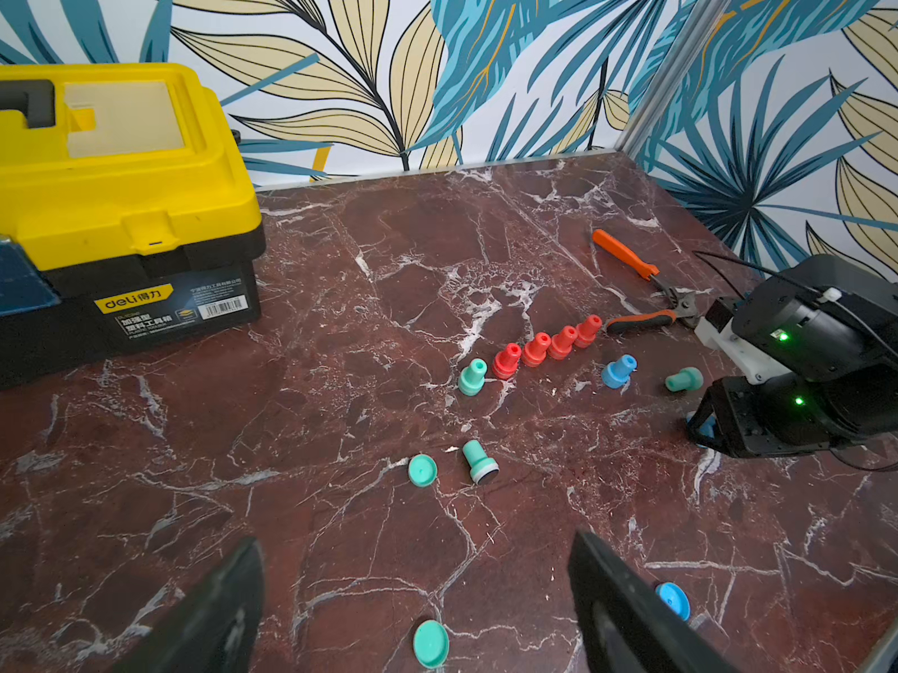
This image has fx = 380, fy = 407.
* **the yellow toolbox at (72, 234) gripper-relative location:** left: 22.4 centimeters, then up: 3.2 centimeters, then forward: 18.3 centimeters
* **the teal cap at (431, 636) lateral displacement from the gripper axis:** right: 1.0 centimeters
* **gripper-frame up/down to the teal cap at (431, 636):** down: 23.3 centimeters
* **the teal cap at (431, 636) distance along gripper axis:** 9.6 centimeters
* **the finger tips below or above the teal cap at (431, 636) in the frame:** above
